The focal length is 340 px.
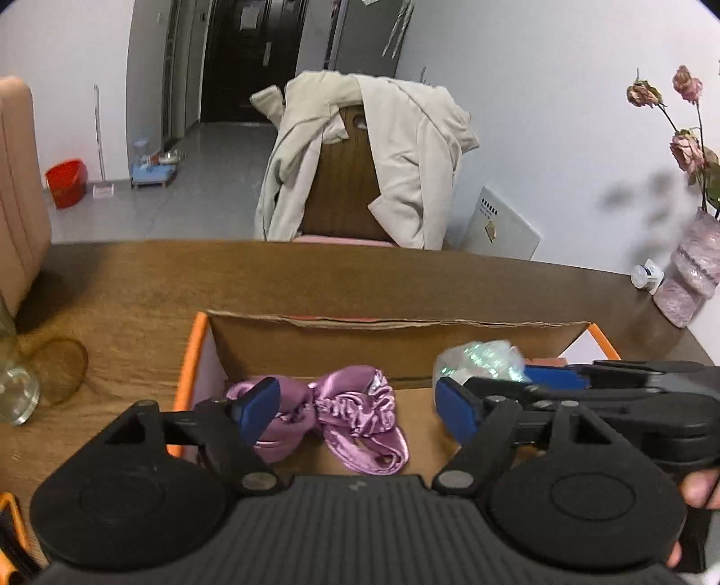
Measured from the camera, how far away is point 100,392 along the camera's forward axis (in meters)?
0.193

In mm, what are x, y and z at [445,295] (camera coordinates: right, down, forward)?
(97, -6, 369)

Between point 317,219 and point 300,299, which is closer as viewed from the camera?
point 300,299

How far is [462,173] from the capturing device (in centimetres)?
148.9

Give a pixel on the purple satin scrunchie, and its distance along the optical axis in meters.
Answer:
[354, 418], 0.194 meters

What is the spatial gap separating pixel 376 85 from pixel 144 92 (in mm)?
2271

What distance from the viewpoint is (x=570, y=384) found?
17.0 cm

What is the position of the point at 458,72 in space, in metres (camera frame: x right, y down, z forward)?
(0.526, -1.210, 1.429)

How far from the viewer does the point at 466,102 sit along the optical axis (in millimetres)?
1396

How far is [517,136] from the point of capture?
108.3 centimetres

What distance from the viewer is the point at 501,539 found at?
0.042 meters

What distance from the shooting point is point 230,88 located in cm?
336.8

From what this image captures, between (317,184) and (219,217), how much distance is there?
1.274 meters

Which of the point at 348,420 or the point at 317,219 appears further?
the point at 317,219

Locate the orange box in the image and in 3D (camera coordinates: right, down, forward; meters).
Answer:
(186, 382), at (-0.085, 0.040, 0.147)

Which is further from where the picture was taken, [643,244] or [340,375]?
[643,244]

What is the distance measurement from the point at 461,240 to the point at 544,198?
0.543 metres

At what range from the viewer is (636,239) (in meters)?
0.642

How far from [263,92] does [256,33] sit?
365.7 cm
